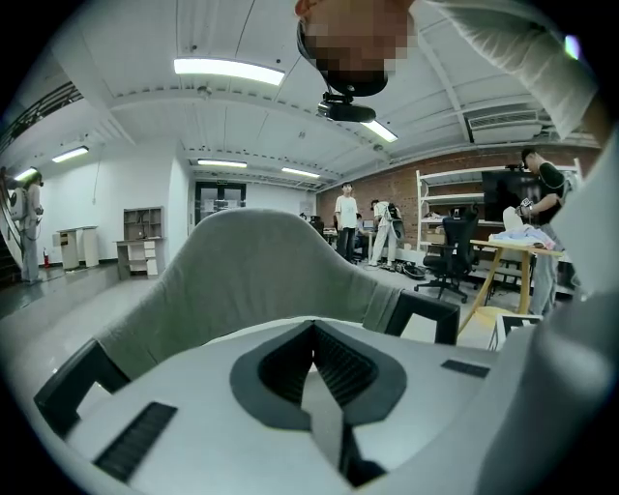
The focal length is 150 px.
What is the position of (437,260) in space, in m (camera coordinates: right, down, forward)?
(1.471, 0.139, 1.359)

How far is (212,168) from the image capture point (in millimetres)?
3459

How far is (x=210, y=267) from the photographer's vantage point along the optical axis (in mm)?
255

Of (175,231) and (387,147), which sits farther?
(387,147)

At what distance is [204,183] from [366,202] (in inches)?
203.91

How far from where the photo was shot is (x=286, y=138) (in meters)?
2.82

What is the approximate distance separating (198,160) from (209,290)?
3.94 metres

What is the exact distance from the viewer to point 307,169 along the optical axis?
4.31 m

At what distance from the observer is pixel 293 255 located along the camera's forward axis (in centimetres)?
33.0

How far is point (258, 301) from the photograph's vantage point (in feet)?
0.99

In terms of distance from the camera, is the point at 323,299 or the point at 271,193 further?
the point at 271,193

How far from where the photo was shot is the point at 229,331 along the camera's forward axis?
0.858 ft

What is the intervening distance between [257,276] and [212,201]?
16.628 feet

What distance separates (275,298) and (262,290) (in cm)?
3.3

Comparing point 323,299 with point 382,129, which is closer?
point 323,299

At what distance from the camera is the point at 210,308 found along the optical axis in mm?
242

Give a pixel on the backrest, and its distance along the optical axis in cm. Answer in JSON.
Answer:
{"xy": [255, 281], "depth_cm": 30.2}

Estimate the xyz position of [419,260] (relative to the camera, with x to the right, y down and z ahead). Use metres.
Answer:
(2.581, 0.286, 2.962)
